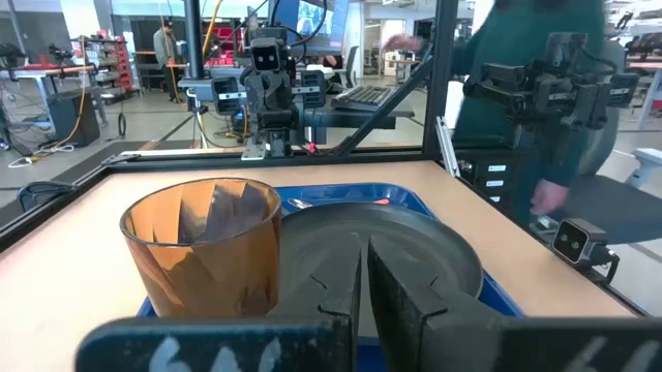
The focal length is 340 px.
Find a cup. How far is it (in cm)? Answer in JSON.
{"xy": [201, 227], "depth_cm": 24.3}
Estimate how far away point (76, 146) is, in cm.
350.5
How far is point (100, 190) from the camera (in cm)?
70.9
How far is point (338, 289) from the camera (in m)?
0.066
